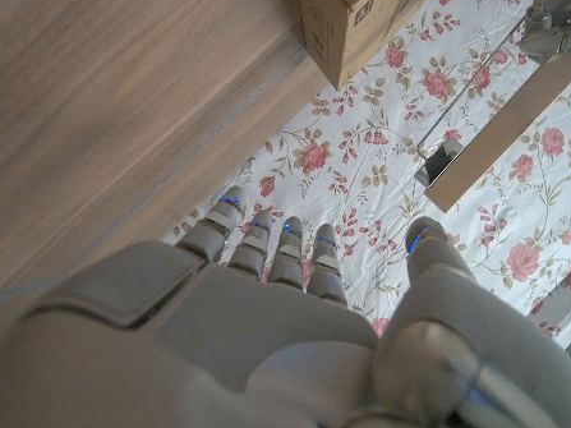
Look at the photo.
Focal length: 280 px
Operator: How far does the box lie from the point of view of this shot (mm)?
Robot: 210
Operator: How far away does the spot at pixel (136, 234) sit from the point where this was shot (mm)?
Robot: 463
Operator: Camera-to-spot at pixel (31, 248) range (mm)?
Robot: 272
